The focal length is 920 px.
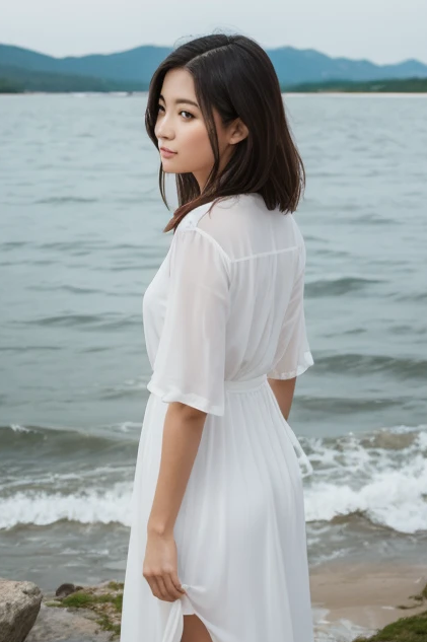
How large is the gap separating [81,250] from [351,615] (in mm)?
13681

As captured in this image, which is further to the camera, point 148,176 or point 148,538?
point 148,176

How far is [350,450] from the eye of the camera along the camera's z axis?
741 centimetres

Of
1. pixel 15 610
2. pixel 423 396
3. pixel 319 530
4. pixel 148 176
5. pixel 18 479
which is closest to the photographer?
pixel 15 610

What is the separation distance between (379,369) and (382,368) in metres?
0.04

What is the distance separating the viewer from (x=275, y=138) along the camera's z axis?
1718 millimetres

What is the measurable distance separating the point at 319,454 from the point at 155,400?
5.63 metres

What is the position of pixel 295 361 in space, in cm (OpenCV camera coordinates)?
(18, 9, 209)

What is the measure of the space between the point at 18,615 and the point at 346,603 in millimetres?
1831

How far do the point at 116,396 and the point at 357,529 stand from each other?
416 centimetres

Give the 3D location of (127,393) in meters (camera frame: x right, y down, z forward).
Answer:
(-0.88, 0.73, 9.52)

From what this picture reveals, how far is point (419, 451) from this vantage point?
7.27 m

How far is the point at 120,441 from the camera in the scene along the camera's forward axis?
777 centimetres

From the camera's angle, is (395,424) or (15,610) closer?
(15,610)

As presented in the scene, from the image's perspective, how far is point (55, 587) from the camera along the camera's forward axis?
5002 millimetres

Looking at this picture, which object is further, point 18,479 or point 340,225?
point 340,225

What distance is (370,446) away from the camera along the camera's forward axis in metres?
7.51

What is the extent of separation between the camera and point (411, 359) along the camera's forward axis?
10.3m

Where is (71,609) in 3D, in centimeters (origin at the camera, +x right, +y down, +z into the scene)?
(-62, 125, 413)

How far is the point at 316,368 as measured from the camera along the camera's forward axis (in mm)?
10067

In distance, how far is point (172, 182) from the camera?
6.84 feet

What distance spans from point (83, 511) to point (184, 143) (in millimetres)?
4803

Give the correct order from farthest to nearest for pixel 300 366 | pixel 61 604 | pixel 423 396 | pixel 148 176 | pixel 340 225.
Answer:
pixel 148 176 → pixel 340 225 → pixel 423 396 → pixel 61 604 → pixel 300 366
